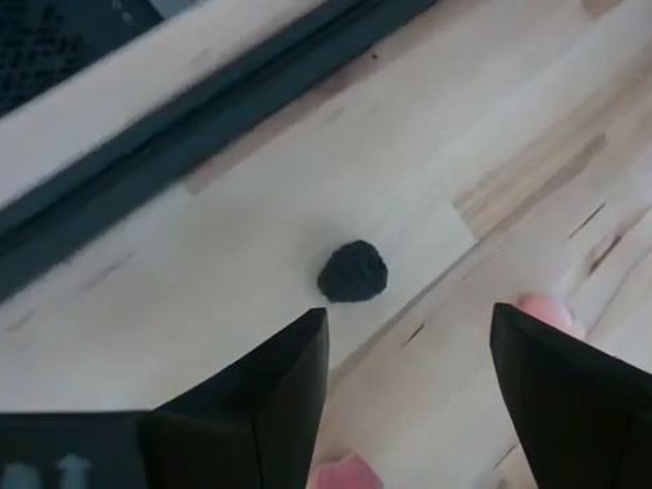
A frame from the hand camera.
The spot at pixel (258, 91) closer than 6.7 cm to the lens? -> No.
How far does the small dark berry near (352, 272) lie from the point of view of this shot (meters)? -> It's about 0.167 m away.
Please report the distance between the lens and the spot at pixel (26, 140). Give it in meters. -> Approximately 0.145 m.
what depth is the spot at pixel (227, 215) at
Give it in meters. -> That's 0.167 m.
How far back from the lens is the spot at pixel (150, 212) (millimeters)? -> I'd estimate 160 mm.
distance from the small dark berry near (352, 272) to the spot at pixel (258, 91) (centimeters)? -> Approximately 7.2 cm.
